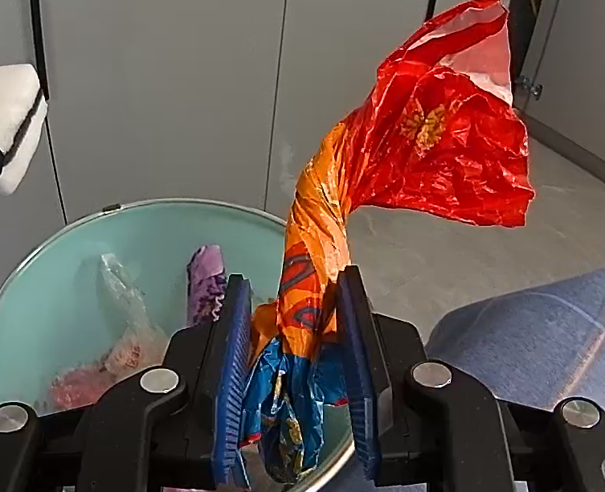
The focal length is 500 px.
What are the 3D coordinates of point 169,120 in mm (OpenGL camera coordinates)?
(-204, 189, -722)

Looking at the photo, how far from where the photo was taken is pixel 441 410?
0.242ft

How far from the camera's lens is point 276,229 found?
1.080ft

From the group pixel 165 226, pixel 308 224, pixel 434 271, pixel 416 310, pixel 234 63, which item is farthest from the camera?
pixel 434 271

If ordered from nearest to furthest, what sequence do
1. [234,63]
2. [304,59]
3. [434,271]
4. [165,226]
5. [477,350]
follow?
[477,350], [165,226], [234,63], [304,59], [434,271]

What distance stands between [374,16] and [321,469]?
85.4cm

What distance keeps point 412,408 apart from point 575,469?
0.029 metres

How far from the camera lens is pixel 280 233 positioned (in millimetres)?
328

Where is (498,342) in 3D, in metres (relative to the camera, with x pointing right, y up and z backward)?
(0.106, -0.056, -0.253)

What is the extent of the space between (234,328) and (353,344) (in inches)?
0.95

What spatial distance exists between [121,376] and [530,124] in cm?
180.0

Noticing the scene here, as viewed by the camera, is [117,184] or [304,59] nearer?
[117,184]

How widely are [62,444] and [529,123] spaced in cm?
193.9

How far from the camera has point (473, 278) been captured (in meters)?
1.160

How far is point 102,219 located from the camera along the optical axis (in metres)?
0.311

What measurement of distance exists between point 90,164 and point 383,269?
2.338ft

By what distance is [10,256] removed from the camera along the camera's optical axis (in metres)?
0.679

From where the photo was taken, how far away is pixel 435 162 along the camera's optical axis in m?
0.149

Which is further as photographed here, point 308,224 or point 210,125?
point 210,125

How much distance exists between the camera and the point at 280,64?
795mm

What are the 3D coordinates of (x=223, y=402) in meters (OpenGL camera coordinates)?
(-0.013, -0.027, -0.081)

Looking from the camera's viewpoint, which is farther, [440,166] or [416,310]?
[416,310]

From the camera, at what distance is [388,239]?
4.034 feet
